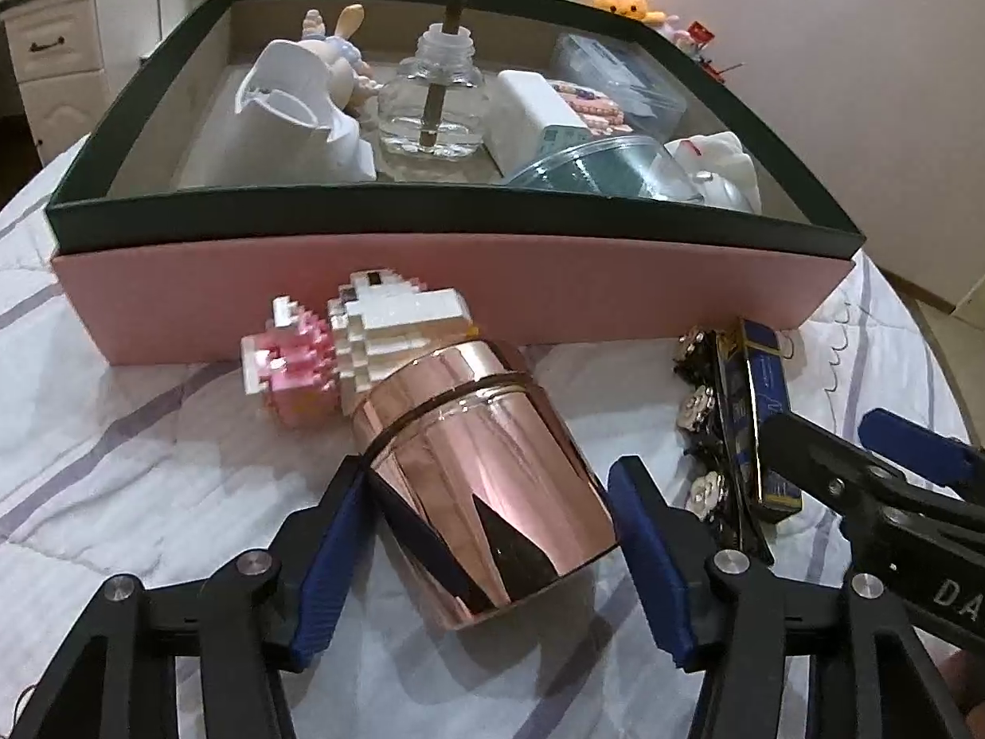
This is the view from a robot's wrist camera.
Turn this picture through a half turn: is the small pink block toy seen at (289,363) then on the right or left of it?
right
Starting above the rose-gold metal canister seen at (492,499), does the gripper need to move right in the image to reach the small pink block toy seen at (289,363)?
no
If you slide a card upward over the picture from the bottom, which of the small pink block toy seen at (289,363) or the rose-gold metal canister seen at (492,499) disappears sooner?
the rose-gold metal canister
